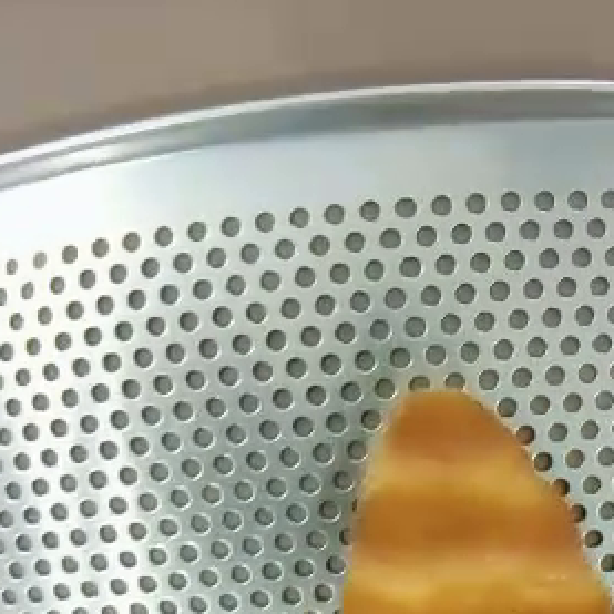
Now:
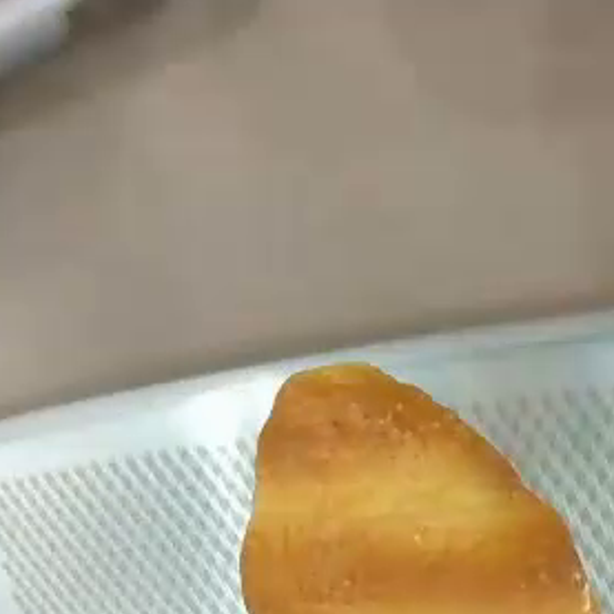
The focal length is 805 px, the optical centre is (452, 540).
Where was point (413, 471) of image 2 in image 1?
moved
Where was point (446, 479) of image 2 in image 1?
moved
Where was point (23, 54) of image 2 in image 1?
out of view
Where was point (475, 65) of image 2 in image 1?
out of view
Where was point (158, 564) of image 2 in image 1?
out of view
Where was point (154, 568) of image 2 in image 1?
out of view
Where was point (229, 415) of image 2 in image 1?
out of view
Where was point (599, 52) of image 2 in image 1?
out of view
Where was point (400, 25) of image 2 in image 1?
out of view
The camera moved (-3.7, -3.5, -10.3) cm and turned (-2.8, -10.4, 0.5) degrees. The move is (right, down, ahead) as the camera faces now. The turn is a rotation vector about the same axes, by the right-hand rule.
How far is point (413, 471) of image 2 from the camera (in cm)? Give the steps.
Match in image 1: it moved, so can't triangulate
Depth ≈ 9.8 cm
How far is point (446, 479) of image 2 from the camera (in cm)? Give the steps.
Match in image 1: it moved, so can't triangulate
Depth ≈ 9.8 cm
